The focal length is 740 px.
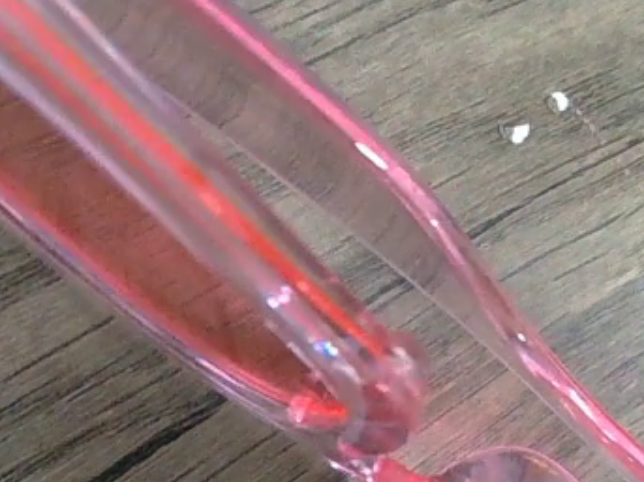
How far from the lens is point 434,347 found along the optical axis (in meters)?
0.099

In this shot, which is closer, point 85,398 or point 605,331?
point 85,398

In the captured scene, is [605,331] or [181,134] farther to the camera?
[605,331]

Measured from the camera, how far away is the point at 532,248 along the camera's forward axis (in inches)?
4.08

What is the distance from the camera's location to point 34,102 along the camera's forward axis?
0.250 ft

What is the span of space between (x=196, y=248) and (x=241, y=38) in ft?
0.079

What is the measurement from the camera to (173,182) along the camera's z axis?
3.23 inches

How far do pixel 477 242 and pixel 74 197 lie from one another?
52mm

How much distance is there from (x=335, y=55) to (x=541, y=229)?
3.9cm

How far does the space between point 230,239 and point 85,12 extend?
0.092ft

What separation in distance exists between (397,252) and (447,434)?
0.090ft

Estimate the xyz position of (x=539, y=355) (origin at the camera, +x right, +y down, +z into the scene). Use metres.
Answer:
(0.032, 0.017, 0.106)

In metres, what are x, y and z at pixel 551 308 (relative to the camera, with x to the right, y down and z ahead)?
(0.034, 0.010, 0.106)

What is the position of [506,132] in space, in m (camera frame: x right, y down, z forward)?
(0.025, -0.015, 0.100)

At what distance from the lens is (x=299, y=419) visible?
9.1cm

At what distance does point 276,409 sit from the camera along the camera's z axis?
9.0cm

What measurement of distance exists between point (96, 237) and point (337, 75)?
3.4cm

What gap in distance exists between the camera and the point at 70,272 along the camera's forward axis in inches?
3.13

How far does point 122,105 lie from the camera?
0.261 feet

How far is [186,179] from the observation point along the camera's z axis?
8.3 centimetres

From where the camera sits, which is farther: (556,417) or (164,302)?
(556,417)
